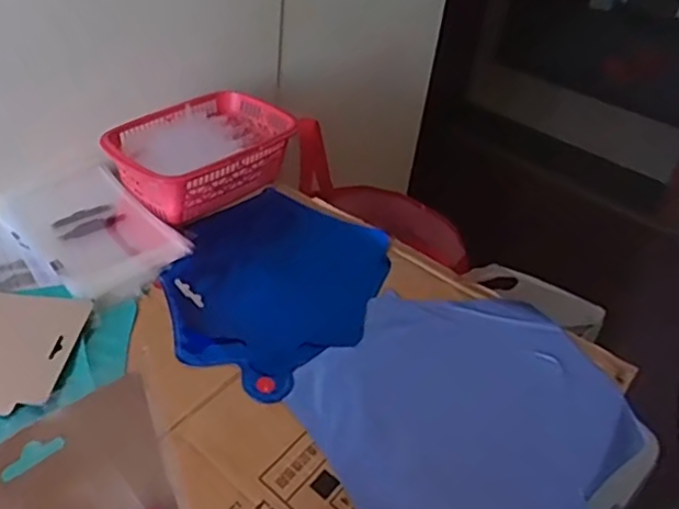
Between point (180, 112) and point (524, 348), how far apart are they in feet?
1.543

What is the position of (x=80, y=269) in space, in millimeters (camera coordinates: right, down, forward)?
(-263, 15, 631)

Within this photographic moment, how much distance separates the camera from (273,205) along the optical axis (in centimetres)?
78.0

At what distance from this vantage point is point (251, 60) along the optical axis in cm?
93.6

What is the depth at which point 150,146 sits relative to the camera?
742mm

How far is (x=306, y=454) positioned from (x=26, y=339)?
0.262 m

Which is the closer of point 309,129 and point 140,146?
point 140,146

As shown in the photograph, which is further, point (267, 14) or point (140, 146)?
point (267, 14)

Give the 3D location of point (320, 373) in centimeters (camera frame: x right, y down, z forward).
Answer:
(-2.0, 10.2, 58.6)

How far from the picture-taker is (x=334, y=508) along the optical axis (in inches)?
19.66

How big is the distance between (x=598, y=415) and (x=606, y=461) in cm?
4.4

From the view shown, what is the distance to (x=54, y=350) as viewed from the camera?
54.9 centimetres

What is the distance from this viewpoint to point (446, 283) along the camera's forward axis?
0.708m

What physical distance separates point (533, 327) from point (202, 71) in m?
0.552

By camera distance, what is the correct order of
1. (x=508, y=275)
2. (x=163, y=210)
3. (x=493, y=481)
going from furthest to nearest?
(x=508, y=275)
(x=163, y=210)
(x=493, y=481)

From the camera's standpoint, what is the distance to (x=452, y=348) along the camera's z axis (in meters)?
0.634

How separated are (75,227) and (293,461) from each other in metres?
0.358

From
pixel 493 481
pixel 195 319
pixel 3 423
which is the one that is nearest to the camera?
pixel 3 423

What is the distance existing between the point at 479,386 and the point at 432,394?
4.6cm

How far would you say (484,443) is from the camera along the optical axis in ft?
1.877

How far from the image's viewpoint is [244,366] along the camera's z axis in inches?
22.50

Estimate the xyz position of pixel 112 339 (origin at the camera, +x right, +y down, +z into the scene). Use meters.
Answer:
(-0.209, 0.077, 0.580)
